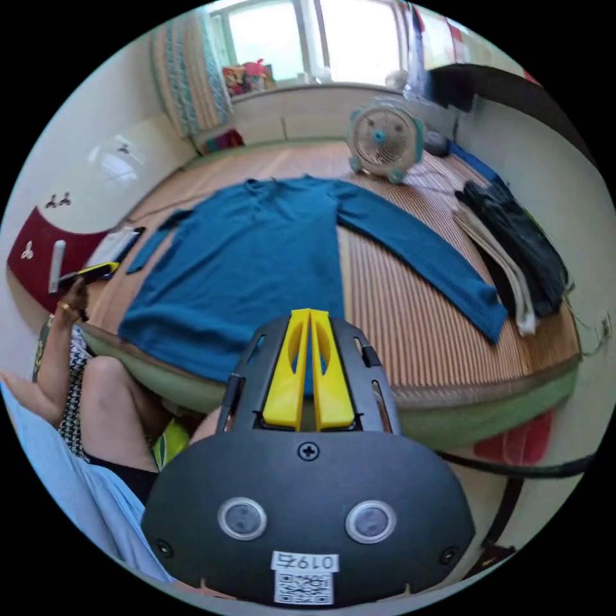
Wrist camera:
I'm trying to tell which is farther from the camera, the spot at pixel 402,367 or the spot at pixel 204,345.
The spot at pixel 204,345.

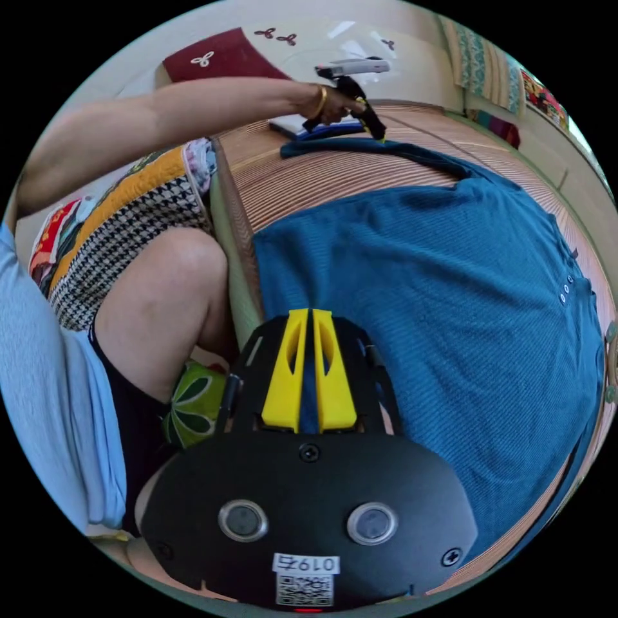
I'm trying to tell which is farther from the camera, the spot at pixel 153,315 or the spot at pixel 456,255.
The spot at pixel 153,315.

